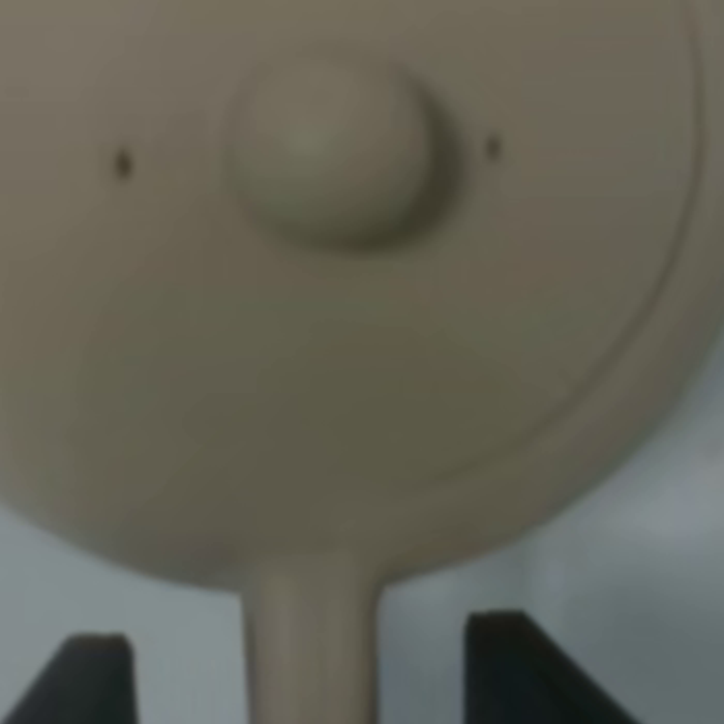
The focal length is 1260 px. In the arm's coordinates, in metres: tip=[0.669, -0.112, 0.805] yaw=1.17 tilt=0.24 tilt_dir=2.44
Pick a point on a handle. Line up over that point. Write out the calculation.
Handle: at (309, 609)
Spot straight below the gripper: (287, 676)
Error right in the image ≈ 0.001 m
Error up in the image ≈ 0.007 m
Image right, in the arm's axes = (cos(yaw), sin(yaw)) = (cos(1.17), sin(1.17)) = (0.390, 0.921)
Image up, in the arm's axes = (-sin(yaw), cos(yaw)) = (-0.921, 0.390)
Move = error right × image right + error up × image up = 0.001 × (0.390, 0.921) + 0.007 × (-0.921, 0.390) = (-0.006, 0.004) m
Target = tip + move = (0.669, -0.112) + (-0.006, 0.004) = (0.663, -0.108) m
Length of the move = √((-0.006)² + 0.004²) = 0.007 m
Lined up before moving (within 0.02 m)? 0.007 < 0.02, so yes
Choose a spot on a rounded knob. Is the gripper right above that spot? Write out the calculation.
Rounded knob: at (332, 158)
Spot straight below the gripper: (287, 676)
Error right in the image ≈ 0.001 m
Error up in the image ≈ 0.048 m
Image right, in the arm's axes = (cos(yaw), sin(yaw)) = (cos(1.17), sin(1.17)) = (0.390, 0.921)
Image up, in the arm's axes = (-sin(yaw), cos(yaw)) = (-0.921, 0.390)
Move = error right × image right + error up × image up = 0.001 × (0.390, 0.921) + 0.048 × (-0.921, 0.390) = (-0.044, 0.020) m
Target = tip + move = (0.669, -0.112) + (-0.044, 0.020) = (0.625, -0.092) m
Length of the move = √((-0.044)² + 0.020²) = 0.048 m
Lined up (within 0.02 m)? 0.048 ≥ 0.02, so no
